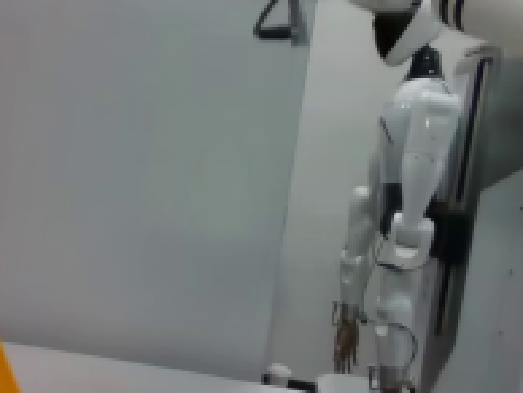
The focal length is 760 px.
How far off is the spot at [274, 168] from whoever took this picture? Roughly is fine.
0.80 meters.
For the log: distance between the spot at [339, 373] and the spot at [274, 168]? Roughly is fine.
1.79 meters.
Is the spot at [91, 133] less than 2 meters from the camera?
Yes.
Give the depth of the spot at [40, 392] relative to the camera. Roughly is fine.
0.69 meters.
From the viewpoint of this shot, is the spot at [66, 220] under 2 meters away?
Yes.
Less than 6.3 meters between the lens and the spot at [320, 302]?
Yes.
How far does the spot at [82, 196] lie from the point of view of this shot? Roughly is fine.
0.81 meters.
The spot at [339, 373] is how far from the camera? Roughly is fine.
2.48 meters.
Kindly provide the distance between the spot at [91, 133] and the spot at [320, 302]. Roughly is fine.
1.99 meters.
